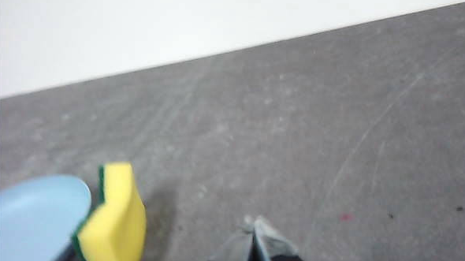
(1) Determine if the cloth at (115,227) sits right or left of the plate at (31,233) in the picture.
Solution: Right.
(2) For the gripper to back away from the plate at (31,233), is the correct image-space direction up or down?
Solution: Up.
